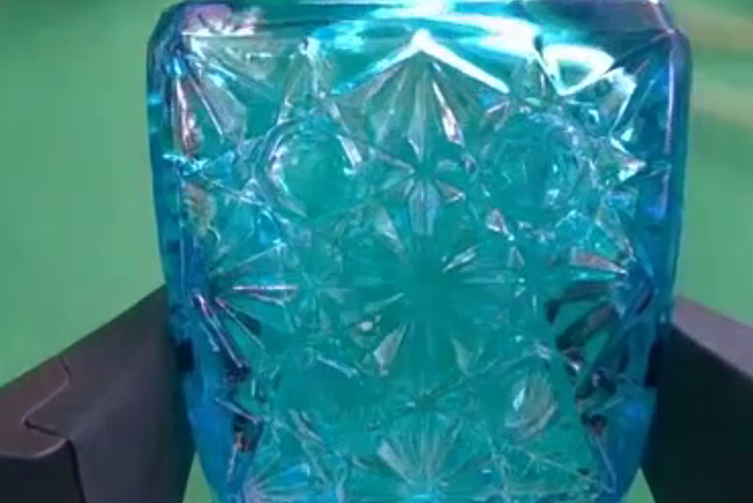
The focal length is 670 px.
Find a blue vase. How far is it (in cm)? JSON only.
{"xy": [416, 100], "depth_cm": 7.1}
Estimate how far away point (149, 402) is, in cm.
7.5
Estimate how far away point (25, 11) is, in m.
0.193
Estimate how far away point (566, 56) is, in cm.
7.2
